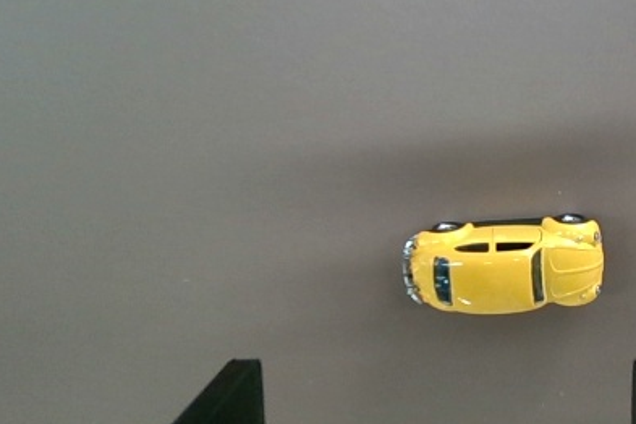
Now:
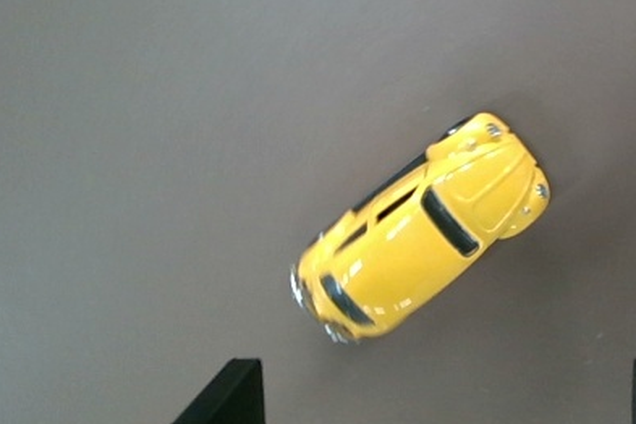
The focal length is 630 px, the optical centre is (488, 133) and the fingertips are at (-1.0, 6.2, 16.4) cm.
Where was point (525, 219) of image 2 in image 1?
[579, 300]
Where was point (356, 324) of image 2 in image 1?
[438, 298]
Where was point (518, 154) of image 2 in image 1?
[598, 261]
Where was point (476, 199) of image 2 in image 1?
[560, 273]
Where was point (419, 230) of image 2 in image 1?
[520, 271]
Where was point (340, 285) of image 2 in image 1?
[447, 270]
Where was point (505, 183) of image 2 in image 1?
[581, 274]
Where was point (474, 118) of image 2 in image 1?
[587, 222]
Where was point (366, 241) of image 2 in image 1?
[482, 257]
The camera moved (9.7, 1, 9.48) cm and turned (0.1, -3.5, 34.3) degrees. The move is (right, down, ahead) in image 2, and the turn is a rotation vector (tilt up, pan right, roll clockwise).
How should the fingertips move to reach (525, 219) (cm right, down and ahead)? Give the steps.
In image 1: (579, 300)
Lens distortion: small
Without the rotation = (579, 300) rotated by (-0.1, 3.5, -34.3) degrees = (697, 211)
Parallax in x = 697 - 525 = 172 px
Pixels from centre = 697 - 488 = 209 px
Depth = (focal length * move right - pixels from centre * move ahead) / parallax = (630 * 9.7 - 209 * 9.48) / 172 = (6111 - 1981.32) / 172 = 4129.68 / 172 = 24.0 cm
Right of the camera = (x - centre x) * depth / focal length = (525 - 488) * 24.0 / 630 = 1.4 cm
Down from the camera = (y - centre y) * depth / focal length = (219 - 133) * 24.0 / 630 = 3.3 cm
From the fingertips = (right, down, depth) - fingertips = (1.4, 3.3, 24.0) - (-1.0, 6.2, 16.4) = (2.4, -2.9, 7.6) cm
Between the fingers? no
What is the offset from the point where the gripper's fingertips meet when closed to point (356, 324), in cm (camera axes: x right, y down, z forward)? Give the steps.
In image 1: (438, 298)
Lens distortion: small
Without the rotation = (438, 298) rotated by (-0.1, 3.5, -34.3) degrees = (576, 288)
Parallax in x = 576 - 356 = 220 px
Pixels from centre = 576 - 488 = 88 px
Depth = (focal length * move right - pixels from centre * move ahead) / parallax = (630 * 9.7 - 88 * 9.48) / 220 = (6111 - 834.24) / 220 = 5276.76 / 220 = 24.0 cm
Right of the camera = (x - centre x) * depth / focal length = (356 - 488) * 24.0 / 630 = -5.0 cm
Down from the camera = (y - centre y) * depth / focal length = (324 - 133) * 24.0 / 630 = 7.3 cm
From the fingertips = (right, down, depth) - fingertips = (-5.0, 7.3, 24.0) - (-1.0, 6.2, 16.4) = (-4.0, 1.1, 7.6) cm
Between the fingers? no
